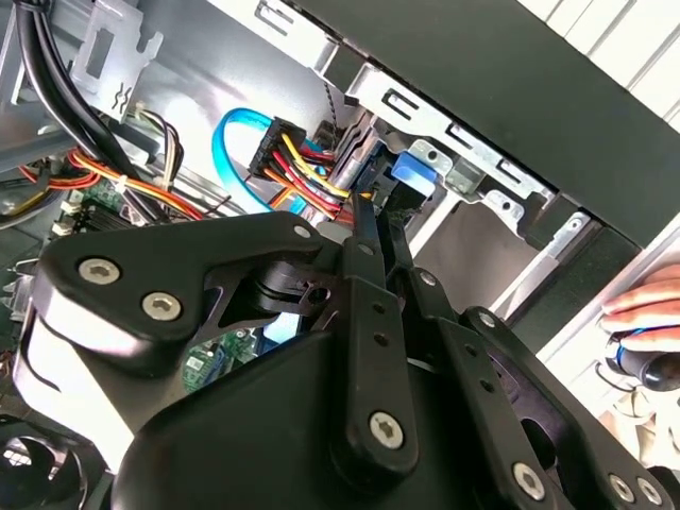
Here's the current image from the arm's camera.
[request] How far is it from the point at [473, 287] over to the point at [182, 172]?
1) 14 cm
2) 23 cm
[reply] 2
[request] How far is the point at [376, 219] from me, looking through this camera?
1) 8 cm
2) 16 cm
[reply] 2
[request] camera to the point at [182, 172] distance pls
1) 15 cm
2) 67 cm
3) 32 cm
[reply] 3
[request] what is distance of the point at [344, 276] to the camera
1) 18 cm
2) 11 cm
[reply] 2
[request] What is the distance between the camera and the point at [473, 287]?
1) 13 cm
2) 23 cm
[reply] 2
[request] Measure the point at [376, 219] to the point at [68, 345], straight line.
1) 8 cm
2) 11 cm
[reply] 2
